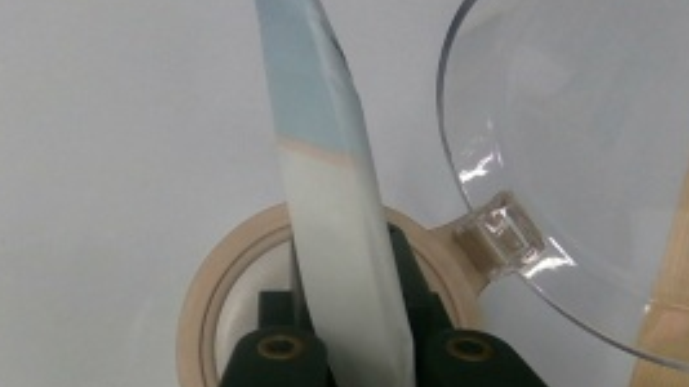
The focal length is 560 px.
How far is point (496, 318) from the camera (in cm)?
23.6
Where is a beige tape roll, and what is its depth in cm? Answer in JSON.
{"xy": [202, 326], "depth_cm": 14.2}
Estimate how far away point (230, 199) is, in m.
0.240
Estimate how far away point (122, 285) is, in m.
0.236
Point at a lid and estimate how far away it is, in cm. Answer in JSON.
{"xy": [594, 132], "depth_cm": 20.6}
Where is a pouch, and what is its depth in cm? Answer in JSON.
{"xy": [339, 210], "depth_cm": 9.6}
